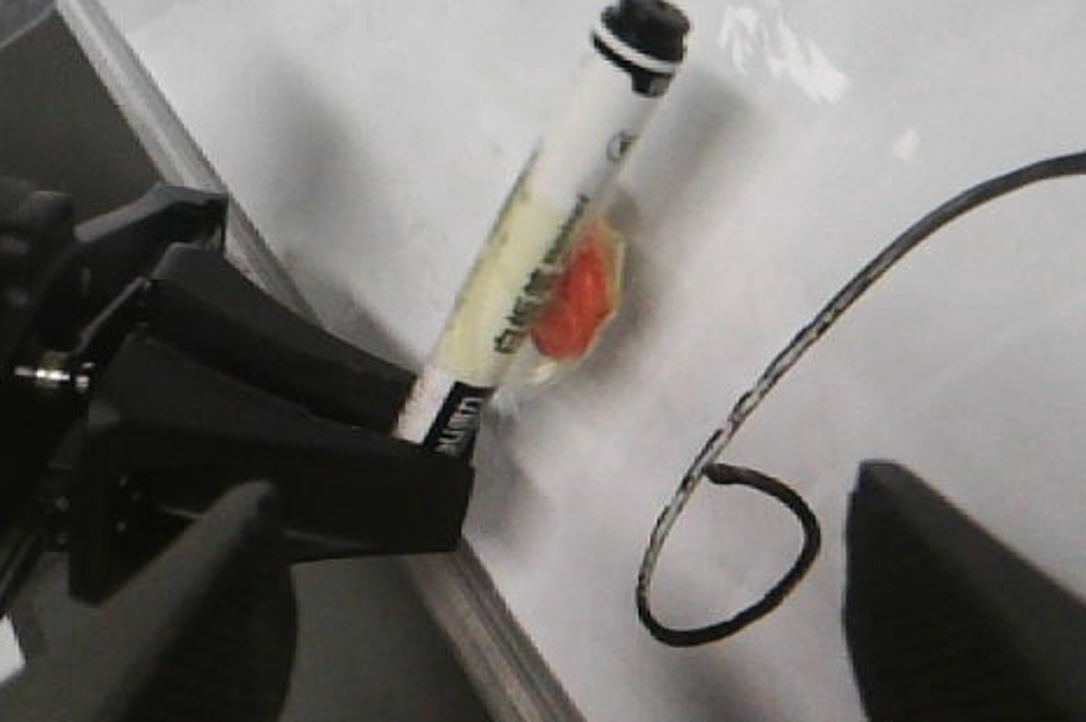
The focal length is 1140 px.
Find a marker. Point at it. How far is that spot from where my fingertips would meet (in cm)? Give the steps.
Where the fingertips would meet: pixel (572, 557), depth ≈ 11.7 cm
Marker: pixel (621, 80), depth ≈ 19.8 cm
Ahead = object depth - fingertip depth = 19.8 - 11.7 = 8.1 cm
Right of the fingertips ≈ 0.9 cm
Down from the fingertips ≈ -6.1 cm
Distance = √(ahead² + right² + down²) = √(8.1² + 0.9² + (-6.1)²) = 10.2 cm
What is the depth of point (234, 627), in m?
0.095
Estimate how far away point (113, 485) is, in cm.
19.5
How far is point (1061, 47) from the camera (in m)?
0.180
